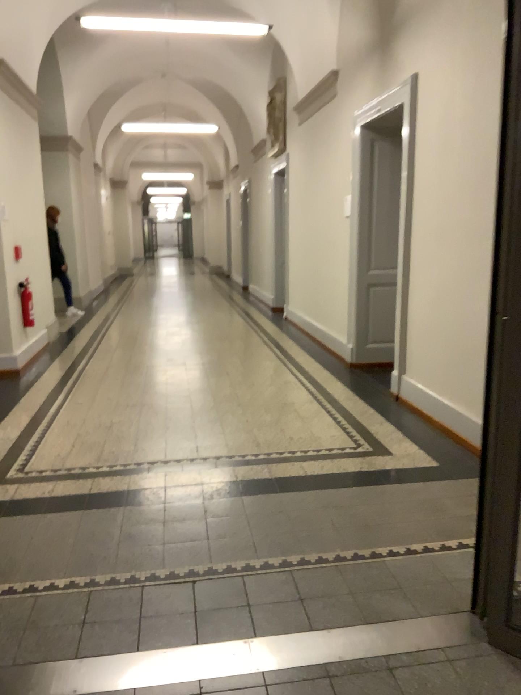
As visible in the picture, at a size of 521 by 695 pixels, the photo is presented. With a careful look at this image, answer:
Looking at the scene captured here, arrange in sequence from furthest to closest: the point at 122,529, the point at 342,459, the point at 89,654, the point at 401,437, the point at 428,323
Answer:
the point at 428,323 > the point at 401,437 > the point at 342,459 > the point at 122,529 > the point at 89,654

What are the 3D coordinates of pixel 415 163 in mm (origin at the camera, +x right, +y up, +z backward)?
(1160, 1316, -4328)

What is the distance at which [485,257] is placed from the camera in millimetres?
3406

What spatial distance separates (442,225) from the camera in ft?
13.1

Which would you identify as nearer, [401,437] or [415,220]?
[401,437]

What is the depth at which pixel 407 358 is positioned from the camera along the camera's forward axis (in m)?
4.66

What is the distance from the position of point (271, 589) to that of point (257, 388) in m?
2.74

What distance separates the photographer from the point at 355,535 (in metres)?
2.63

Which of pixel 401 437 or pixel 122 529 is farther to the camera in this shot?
pixel 401 437

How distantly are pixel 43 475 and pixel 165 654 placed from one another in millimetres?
1703

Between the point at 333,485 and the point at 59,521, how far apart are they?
1403 millimetres

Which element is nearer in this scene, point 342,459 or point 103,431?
point 342,459

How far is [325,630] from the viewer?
2.00m

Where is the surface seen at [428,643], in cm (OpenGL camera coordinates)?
(56, -101, -193)

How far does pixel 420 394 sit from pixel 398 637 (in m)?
2.63

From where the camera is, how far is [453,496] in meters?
2.98

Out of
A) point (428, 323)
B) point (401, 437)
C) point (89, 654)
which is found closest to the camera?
point (89, 654)

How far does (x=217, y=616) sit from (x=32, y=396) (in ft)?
10.6

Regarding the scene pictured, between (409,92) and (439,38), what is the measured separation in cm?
52

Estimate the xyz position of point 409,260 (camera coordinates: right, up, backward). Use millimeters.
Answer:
(1151, 606, -4453)

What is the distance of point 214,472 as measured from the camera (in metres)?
3.32

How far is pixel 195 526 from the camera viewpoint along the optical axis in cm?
271

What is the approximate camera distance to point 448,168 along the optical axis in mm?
3900
